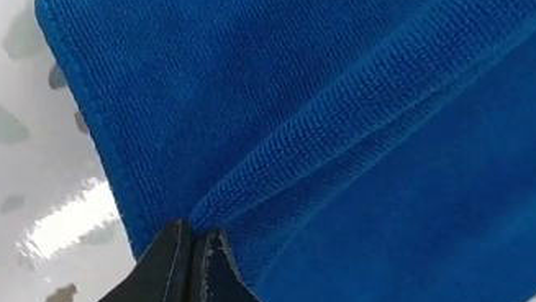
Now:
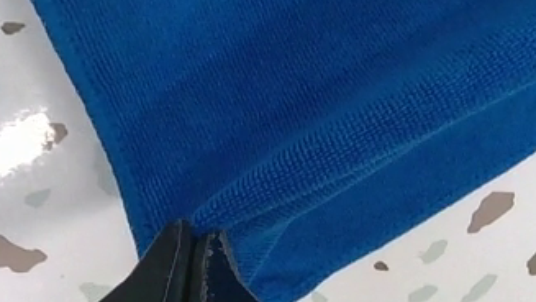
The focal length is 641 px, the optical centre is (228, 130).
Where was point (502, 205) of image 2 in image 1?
out of view
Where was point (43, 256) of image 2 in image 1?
out of view
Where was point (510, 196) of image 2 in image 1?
out of view
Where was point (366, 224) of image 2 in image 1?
out of view
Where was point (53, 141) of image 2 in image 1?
hidden
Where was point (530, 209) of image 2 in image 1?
out of view
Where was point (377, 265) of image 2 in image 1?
out of view
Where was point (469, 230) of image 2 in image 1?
out of view
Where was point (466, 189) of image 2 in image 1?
out of view
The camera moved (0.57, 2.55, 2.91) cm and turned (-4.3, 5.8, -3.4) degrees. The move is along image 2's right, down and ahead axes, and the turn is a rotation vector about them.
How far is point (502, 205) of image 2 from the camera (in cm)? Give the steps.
Same point in image 1: out of view, so can't triangulate
Depth ≈ 23.5 cm
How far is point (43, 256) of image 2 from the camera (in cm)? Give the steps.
Same point in image 1: out of view, so can't triangulate
Depth ≈ 20.7 cm
